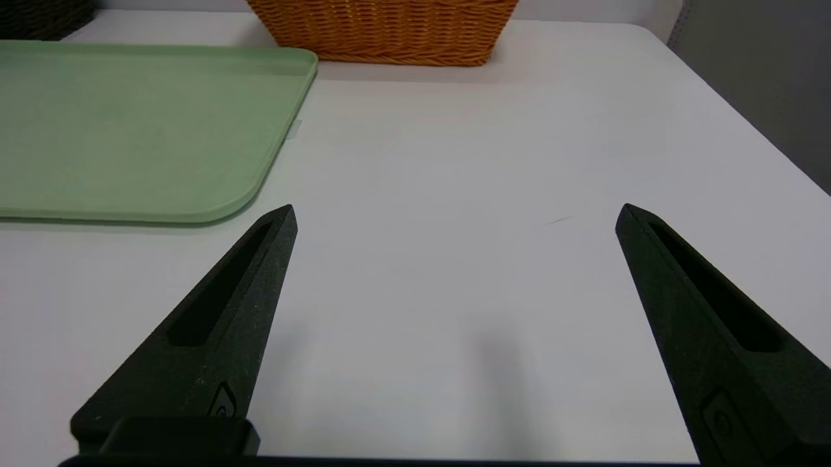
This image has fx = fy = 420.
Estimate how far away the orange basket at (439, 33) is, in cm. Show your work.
True span ~ 23.5 cm
Edges: (270, 33), (500, 33)
Span in the image = 500 - 270 = 230 px
Depth = focal length * true span / span in the image = 420 * 23.5 / 230 = 42.9 cm
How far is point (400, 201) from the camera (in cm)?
28.3
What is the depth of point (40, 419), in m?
0.176
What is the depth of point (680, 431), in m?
0.178
